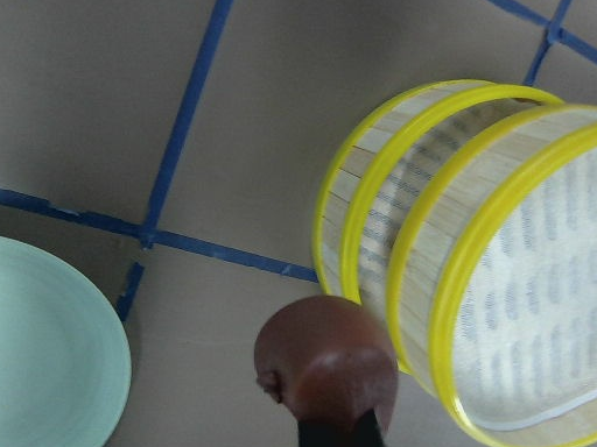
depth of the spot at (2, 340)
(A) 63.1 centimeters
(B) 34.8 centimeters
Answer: (B)
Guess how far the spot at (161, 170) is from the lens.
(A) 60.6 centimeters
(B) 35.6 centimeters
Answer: (B)
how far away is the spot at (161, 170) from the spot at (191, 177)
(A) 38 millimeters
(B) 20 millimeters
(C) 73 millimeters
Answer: (B)
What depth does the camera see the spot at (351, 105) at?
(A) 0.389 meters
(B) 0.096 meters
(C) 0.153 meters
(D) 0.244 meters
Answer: (A)
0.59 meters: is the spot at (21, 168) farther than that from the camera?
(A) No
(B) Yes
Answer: (A)
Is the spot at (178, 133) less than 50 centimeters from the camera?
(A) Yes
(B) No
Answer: (A)
